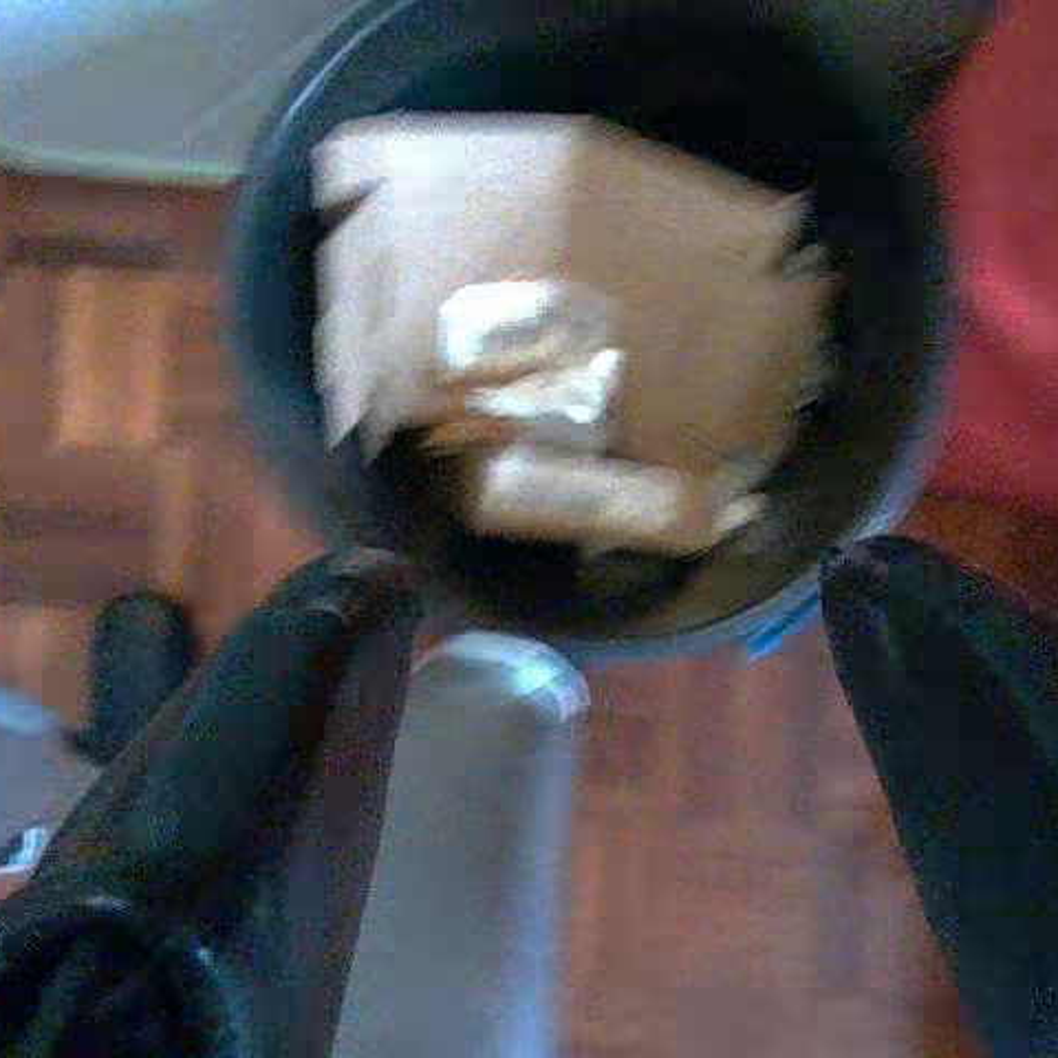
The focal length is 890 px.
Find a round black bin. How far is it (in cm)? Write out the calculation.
Pixel: (481, 49)
Edge pixels: (234, 328), (942, 328)
Span in pixels = 942 - 234 = 708 px
Physical span: about 28.8 cm
Depth = focal length * physical span / span in pixels = 890 * 28.8 / 708 = 36.2 cm
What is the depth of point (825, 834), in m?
0.63
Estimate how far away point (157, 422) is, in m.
0.65
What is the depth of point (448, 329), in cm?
43.8
